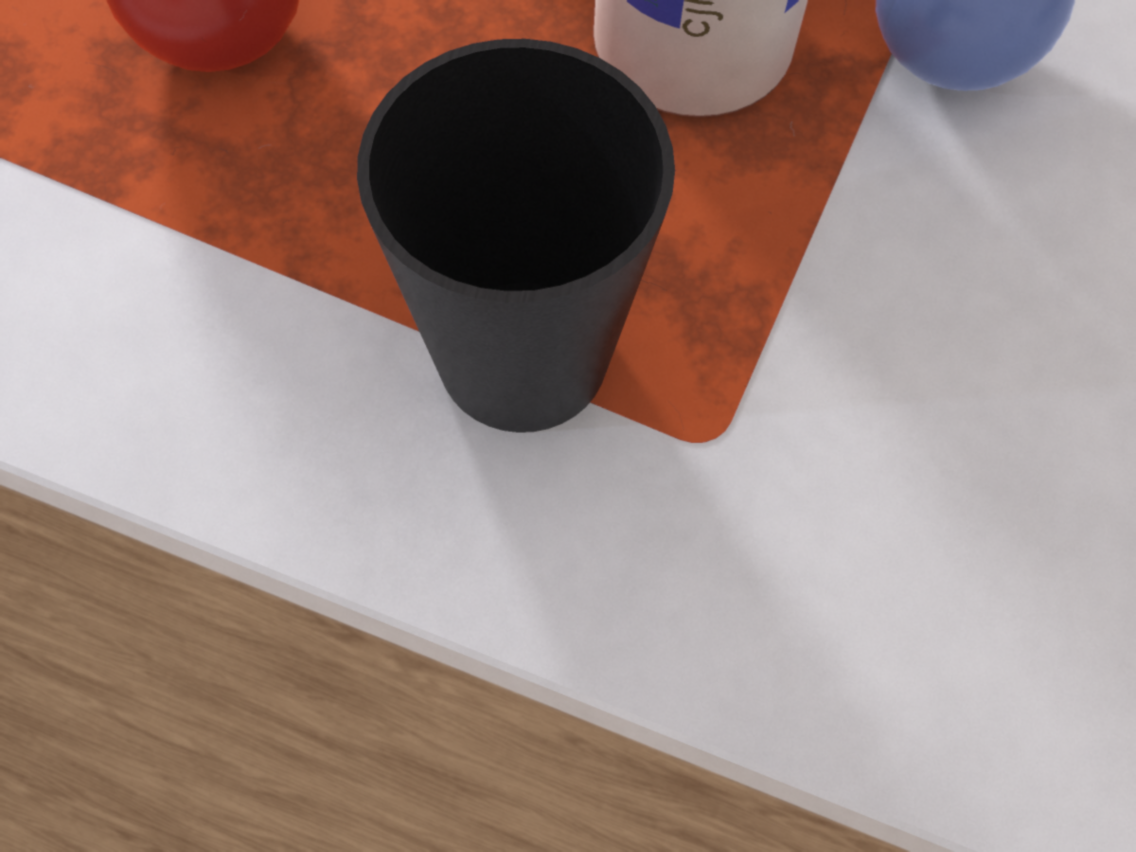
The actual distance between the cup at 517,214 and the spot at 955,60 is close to 0.161 m.
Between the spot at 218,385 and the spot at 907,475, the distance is 0.223 m.
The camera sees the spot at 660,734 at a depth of 0.361 m.
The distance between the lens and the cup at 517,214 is 0.382 m.
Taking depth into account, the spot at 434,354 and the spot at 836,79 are 0.198 m apart.
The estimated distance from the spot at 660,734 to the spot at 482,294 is 0.146 m.
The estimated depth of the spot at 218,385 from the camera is 0.400 m.
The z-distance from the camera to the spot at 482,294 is 0.294 m.
